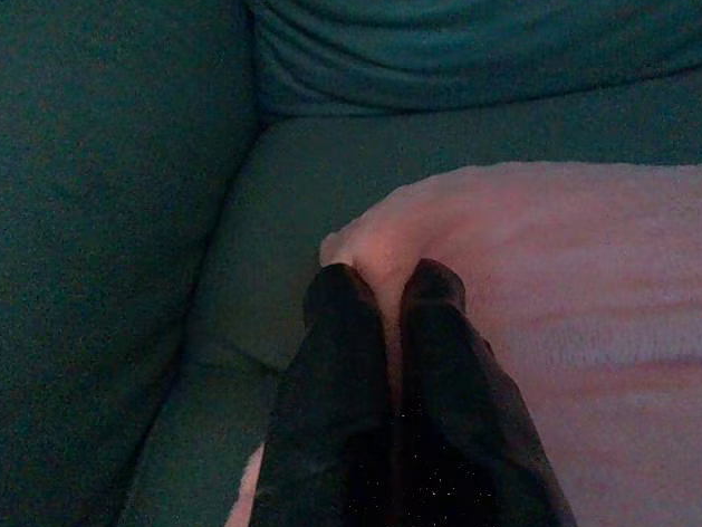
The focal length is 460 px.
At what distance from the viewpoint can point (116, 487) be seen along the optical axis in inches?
7.32

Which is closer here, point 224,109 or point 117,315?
point 117,315

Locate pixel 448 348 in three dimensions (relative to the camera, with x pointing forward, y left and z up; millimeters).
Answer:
(66, -14, -12)

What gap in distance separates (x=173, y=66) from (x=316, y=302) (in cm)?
23.9

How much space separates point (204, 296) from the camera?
25.8cm

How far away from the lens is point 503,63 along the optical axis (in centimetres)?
32.9

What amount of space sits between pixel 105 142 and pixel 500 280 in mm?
194

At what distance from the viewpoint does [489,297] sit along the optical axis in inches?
4.26

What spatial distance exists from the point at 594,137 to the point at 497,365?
0.931 feet

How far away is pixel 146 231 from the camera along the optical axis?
219mm

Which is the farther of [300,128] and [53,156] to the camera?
[300,128]

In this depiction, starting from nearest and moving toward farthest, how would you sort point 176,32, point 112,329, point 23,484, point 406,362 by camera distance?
point 406,362
point 23,484
point 112,329
point 176,32

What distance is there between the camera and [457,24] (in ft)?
1.033

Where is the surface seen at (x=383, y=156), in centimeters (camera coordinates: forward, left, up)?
(31.9, -2.3, 7.5)

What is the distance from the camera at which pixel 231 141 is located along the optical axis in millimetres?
305

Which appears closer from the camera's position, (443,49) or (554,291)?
(554,291)

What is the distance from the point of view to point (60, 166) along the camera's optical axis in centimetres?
19.5

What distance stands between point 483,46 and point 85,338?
0.310 meters

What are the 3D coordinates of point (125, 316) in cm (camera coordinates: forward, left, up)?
(20.1, 10.1, -2.4)

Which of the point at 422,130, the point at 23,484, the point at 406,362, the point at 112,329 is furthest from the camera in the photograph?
the point at 422,130

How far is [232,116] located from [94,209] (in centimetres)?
13.6

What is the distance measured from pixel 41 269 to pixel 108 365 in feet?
0.153

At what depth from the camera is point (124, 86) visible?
0.232 meters
